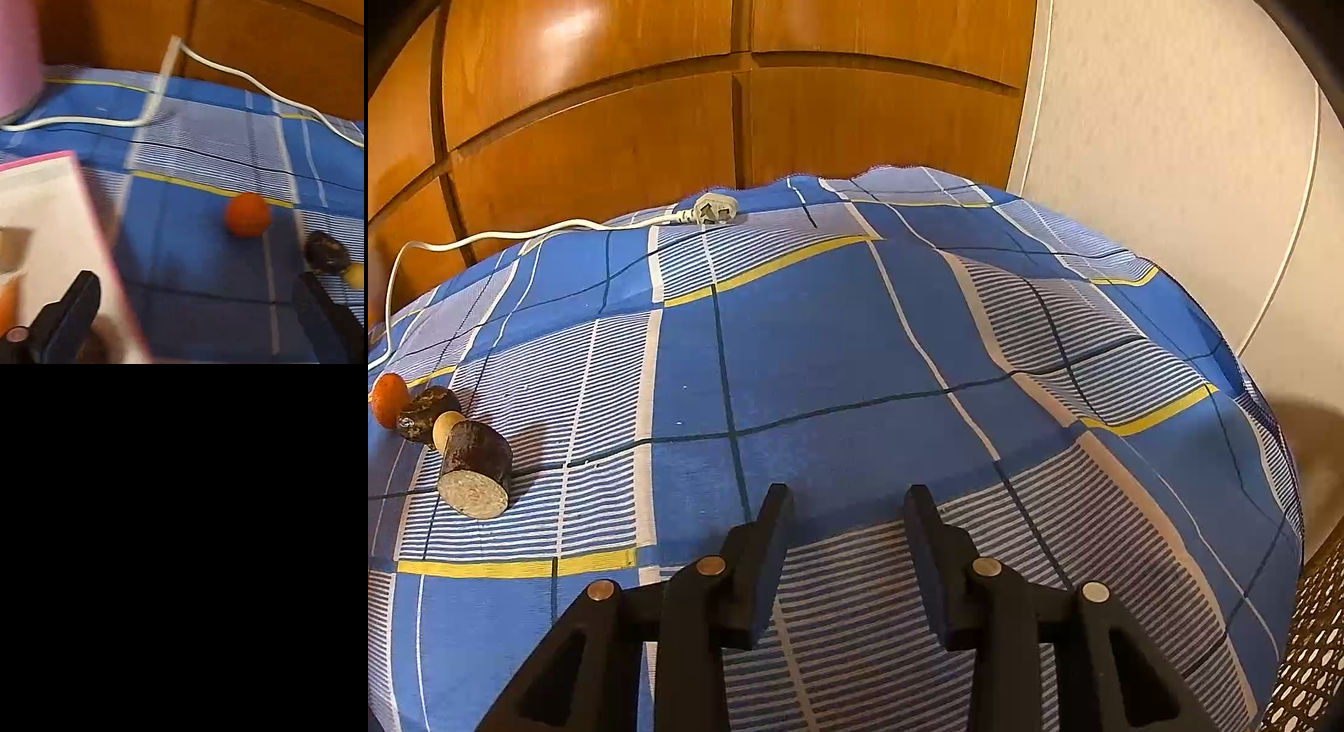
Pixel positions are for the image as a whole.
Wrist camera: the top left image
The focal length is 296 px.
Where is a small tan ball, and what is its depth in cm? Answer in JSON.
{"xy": [357, 274], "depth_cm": 22.7}
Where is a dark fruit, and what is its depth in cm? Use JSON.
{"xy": [326, 253], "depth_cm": 22.8}
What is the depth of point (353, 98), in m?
0.442
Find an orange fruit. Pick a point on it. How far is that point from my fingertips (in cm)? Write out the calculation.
Where the fingertips would meet: pixel (195, 270), depth ≈ 13.1 cm
Orange fruit: pixel (247, 215), depth ≈ 23.5 cm
Forward = object depth − fingertip depth = 23.5 − 13.1 = 10.4 cm
Right of the fingertips ≈ 4.2 cm
Down from the fingertips ≈ -1.7 cm
Distance = √(forward² + right² + down²) = √(10.4² + 4.2² + (-1.7)²) = 11.3 cm
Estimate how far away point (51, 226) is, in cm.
21.5
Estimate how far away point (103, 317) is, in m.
0.177
